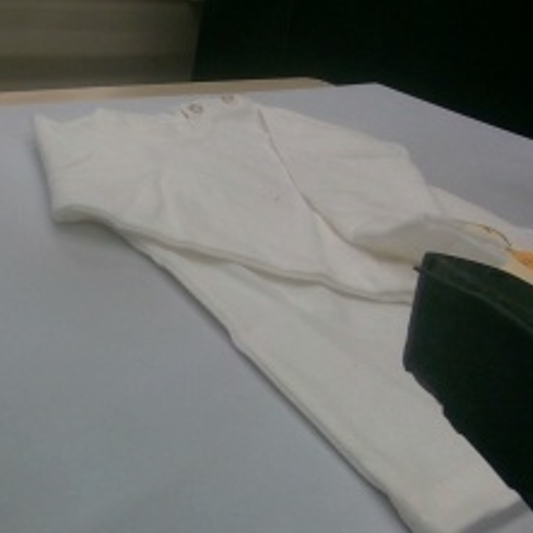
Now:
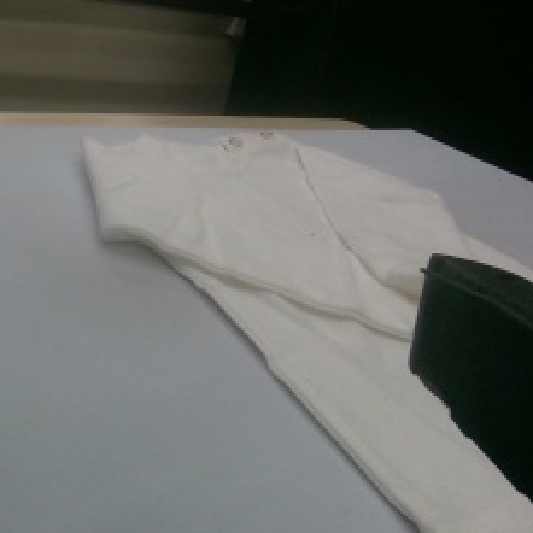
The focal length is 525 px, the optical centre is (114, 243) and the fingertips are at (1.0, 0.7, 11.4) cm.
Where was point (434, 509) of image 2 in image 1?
[404, 477]
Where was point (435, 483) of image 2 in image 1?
[405, 449]
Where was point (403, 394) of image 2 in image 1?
[372, 357]
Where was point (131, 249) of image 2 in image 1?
[85, 229]
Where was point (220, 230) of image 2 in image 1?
[180, 202]
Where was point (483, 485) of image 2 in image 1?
[453, 447]
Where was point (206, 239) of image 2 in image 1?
[165, 213]
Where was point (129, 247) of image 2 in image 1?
[83, 226]
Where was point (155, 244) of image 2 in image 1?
[111, 222]
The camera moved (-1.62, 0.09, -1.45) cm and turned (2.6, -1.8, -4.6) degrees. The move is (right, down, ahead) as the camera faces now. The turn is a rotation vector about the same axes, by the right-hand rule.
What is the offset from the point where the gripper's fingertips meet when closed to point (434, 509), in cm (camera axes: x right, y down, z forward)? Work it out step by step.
In image 1: (404, 477)
Lens distortion: small
Without the rotation = (404, 477) rotated by (-2.6, 1.8, 4.6) degrees = (411, 535)
Shift in y = 535 - 509 = 26 px
Pixels from centre = 535 - 243 = 292 px
Depth = (focal length × move down - pixels from centre × move ahead) / shift = (525 × 0.09 - 292 × (-1.45)) / 26 = (47.25 - (-423.4)) / 26 = 470.65 / 26 = 18.1 cm
Right of the camera ≈ 11.2 cm
Down from the camera ≈ 9.3 cm
Offset = (right, down, depth) - fingertips = (11.2, 9.3, 18.1) - (1.0, 0.7, 11.4) = (10.2, 8.6, 6.7) cm
If I closed now, would that point be between the fingertips? no
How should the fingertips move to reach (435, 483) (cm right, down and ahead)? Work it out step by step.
In image 1: (405, 449)
Lens distortion: small
Without the rotation = (405, 449) rotated by (-2.6, 1.8, 4.6) degrees = (414, 505)
Shift in y = 505 - 483 = 22 px
Pixels from centre = 505 - 243 = 262 px
Depth = (focal length × move down - pixels from centre × move ahead) / shift = (525 × 0.09 - 262 × (-1.45)) / 22 = (47.25 - (-379.9)) / 22 = 427.15 / 22 = 19.4 cm
Right of the camera ≈ 12.0 cm
Down from the camera ≈ 9.0 cm
Offset = (right, down, depth) - fingertips = (12.0, 9.0, 19.4) - (1.0, 0.7, 11.4) = (11.0, 8.3, 8.0) cm
If I closed now, would that point be between the fingertips? no
